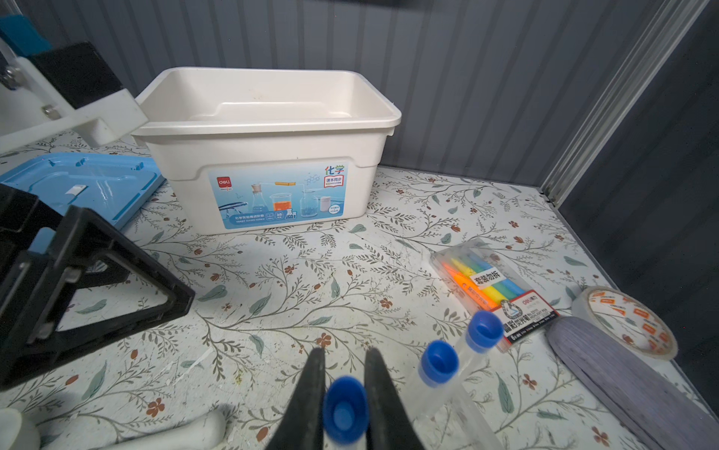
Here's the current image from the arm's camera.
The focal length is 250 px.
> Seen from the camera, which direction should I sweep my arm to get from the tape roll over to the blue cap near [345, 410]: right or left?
left
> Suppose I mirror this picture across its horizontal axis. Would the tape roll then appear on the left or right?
right
